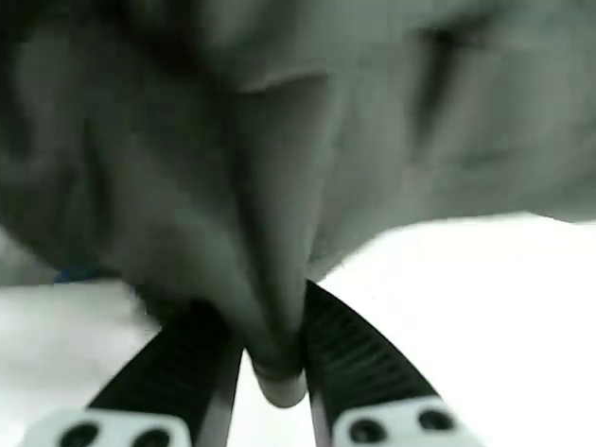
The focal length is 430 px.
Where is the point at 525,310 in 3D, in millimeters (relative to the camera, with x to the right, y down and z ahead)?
(95, 36, 179)

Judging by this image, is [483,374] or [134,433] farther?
[483,374]

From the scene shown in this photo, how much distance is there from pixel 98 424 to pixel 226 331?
3.8 cm

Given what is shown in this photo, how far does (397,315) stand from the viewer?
0.18 metres

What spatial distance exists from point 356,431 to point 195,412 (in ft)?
0.10

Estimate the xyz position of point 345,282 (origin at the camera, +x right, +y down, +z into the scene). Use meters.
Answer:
(0.020, 0.024, 0.175)

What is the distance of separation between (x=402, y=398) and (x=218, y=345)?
0.04 metres

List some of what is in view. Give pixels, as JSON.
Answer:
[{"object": "dark grey shirt", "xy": [278, 167]}]

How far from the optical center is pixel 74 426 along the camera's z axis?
2.82 inches

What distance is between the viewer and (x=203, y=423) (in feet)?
0.26

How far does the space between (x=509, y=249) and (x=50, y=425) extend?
16.1cm

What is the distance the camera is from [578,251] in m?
0.17

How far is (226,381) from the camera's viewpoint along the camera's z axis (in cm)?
9.4

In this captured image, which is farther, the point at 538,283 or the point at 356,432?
the point at 538,283

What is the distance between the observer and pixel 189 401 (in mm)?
82

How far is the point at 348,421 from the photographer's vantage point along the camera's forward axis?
7.4cm

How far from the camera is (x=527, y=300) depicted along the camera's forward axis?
17.7 cm
